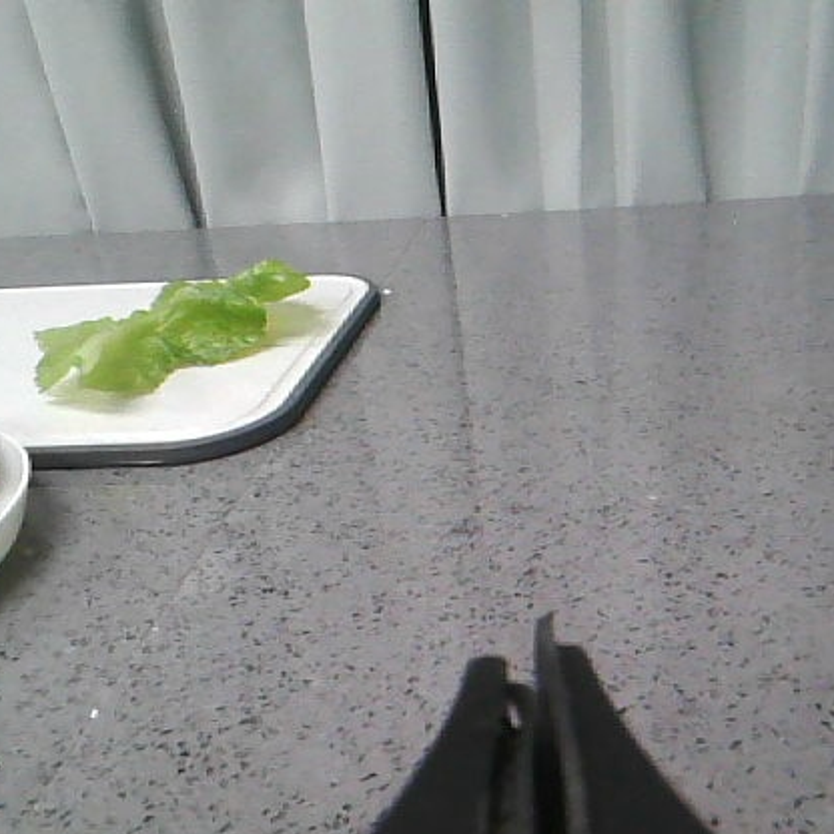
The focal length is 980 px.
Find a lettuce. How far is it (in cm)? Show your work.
Location: (203, 321)
Edges: (36, 382), (307, 284)
Apparent span = √((307 - 36)² + (382 - 284)²) = 288 px
True span ≈ 13.4 cm
Depth = focal length · true span / apparent span = 980 · 13.4 / 288 = 45.6 cm
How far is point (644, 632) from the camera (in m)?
0.27
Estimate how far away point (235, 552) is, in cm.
32.1
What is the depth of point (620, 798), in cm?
8.1
